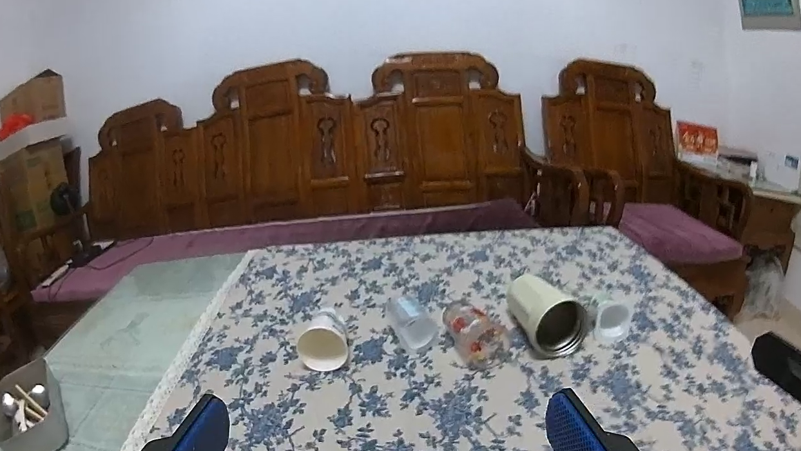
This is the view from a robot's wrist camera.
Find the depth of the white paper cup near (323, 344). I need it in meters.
Its depth is about 0.539 meters.

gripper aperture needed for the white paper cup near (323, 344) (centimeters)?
The white paper cup near (323, 344): about 7.0 centimeters.

